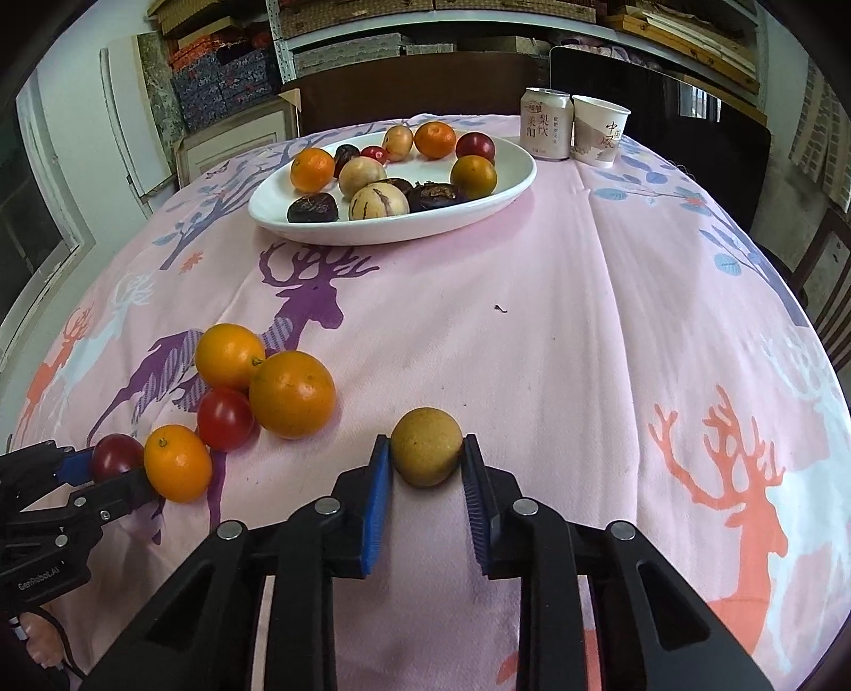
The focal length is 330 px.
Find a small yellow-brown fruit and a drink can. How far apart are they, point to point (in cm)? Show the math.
Small yellow-brown fruit: pixel (425, 446), depth ≈ 11.2 cm
Drink can: pixel (543, 123), depth ≈ 28.3 cm
Gap across the image ≈ 33.1 cm
Depth gap = 28.3 - 11.2 = 17.1 cm
Total distance = √(gap across the image² + depth gap²) = √(33.1² + 17.1²) = 37.3 cm
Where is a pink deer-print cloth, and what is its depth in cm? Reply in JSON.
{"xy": [532, 318], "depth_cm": 16.8}
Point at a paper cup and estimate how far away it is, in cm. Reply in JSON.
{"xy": [598, 130], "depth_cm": 26.6}
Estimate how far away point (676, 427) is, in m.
0.120
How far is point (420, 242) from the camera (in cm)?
21.6
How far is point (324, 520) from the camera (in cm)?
7.2
